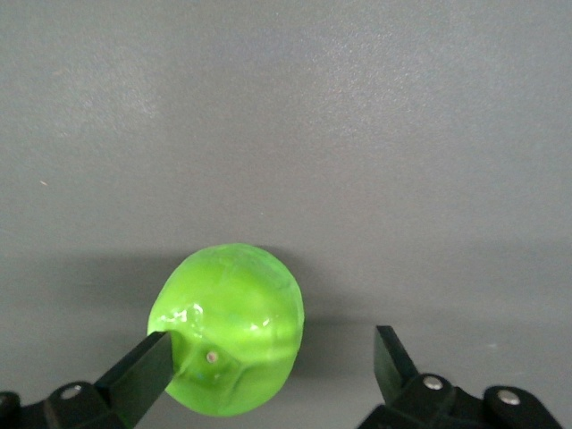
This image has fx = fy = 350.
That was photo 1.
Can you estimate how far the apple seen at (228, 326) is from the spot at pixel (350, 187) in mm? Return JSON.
{"answer_mm": 106}
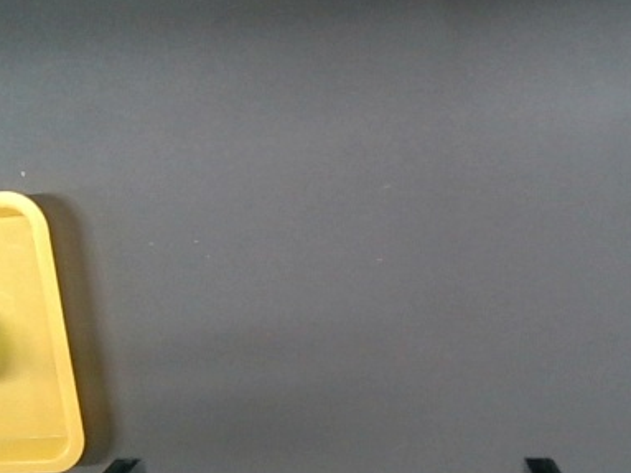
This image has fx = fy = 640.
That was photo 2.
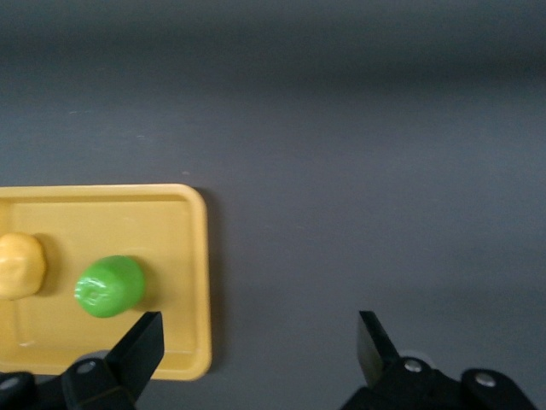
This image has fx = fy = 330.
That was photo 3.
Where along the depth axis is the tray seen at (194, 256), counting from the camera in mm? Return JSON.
{"answer_mm": 428}
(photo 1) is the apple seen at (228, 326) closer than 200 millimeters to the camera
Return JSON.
{"answer": true}
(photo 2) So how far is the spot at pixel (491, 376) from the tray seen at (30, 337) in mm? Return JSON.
{"answer_mm": 432}
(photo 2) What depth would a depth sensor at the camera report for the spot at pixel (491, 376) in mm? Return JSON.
{"answer_mm": 553}
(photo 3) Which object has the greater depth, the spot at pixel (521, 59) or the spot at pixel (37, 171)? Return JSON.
{"answer": "spot at pixel (37, 171)"}
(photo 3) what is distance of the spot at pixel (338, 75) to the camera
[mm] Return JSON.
{"answer_mm": 420}
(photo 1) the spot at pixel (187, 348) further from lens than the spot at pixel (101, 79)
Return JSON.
{"answer": false}
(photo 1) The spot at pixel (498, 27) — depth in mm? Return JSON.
{"answer_mm": 193}
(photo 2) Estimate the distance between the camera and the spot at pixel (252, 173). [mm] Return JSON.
{"answer_mm": 566}
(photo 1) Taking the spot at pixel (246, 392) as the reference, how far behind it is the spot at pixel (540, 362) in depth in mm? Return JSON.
{"answer_mm": 70}
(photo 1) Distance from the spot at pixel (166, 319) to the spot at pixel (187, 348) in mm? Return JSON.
{"answer_mm": 15}
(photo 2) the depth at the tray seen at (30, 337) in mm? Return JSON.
{"answer_mm": 621}
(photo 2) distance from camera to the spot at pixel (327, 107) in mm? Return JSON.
{"answer_mm": 549}
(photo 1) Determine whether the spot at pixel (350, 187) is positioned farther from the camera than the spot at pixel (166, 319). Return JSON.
{"answer": true}
